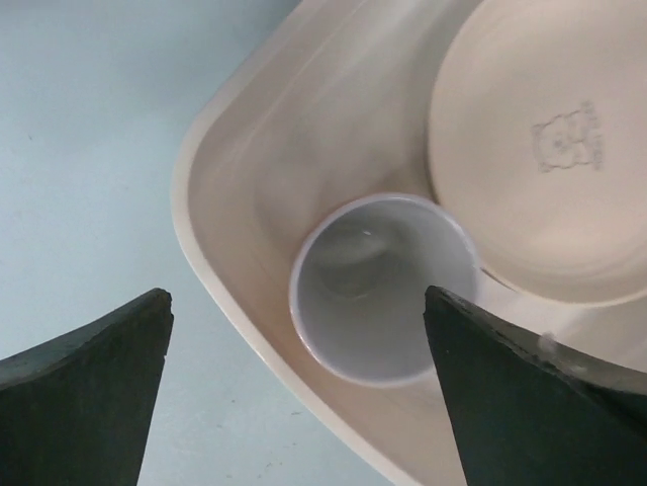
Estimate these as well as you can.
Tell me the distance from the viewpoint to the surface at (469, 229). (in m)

0.289 m

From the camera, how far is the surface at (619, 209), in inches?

11.7 in

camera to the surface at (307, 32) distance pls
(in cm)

20.6 cm

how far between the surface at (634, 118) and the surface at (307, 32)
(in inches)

9.0 in

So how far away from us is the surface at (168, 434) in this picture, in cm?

28.3 cm

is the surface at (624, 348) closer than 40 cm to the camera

Yep

